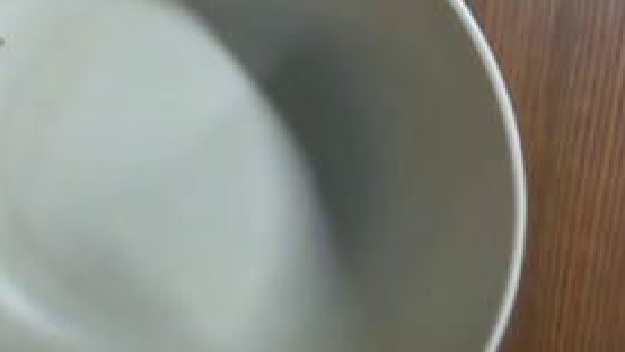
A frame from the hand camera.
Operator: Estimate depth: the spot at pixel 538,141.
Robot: It's 22.0 cm away.
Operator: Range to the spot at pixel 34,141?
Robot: Its depth is about 20.9 cm.
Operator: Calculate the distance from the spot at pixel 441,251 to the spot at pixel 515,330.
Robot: Roughly 6.1 cm.
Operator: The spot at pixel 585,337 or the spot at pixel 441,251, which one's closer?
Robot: The spot at pixel 441,251, it seems.
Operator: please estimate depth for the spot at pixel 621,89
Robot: Around 21.8 cm.
